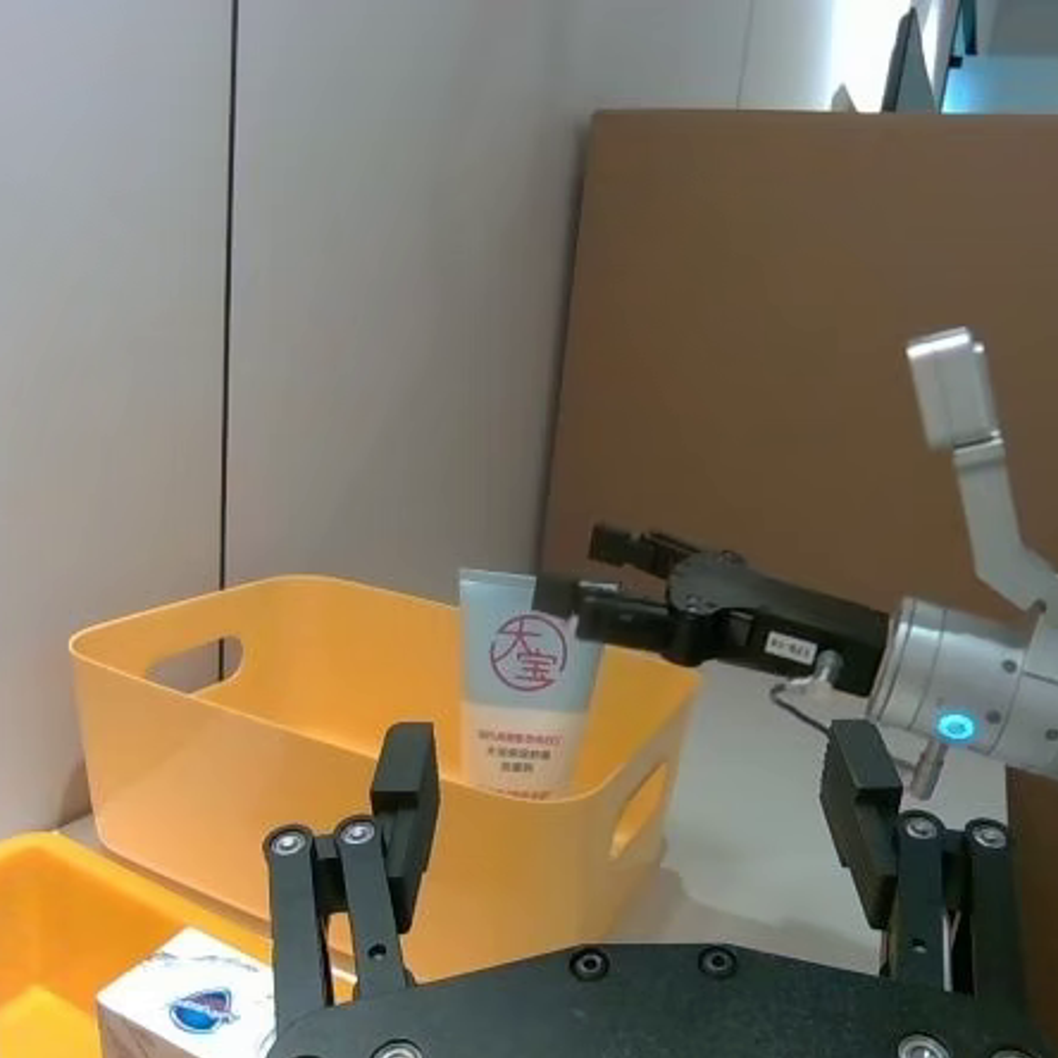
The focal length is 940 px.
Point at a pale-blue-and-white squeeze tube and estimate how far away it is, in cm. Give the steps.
Position in the image: (532, 673)
Edges: (465, 685), (592, 685)
Apparent span = 592 - 465 = 127 px
Actual span ≈ 6.3 cm
Depth = focal length × actual span / apparent span = 940 × 6.3 / 127 = 46.6 cm
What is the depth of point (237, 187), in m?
0.54
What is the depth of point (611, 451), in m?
0.94
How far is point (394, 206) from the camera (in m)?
0.67
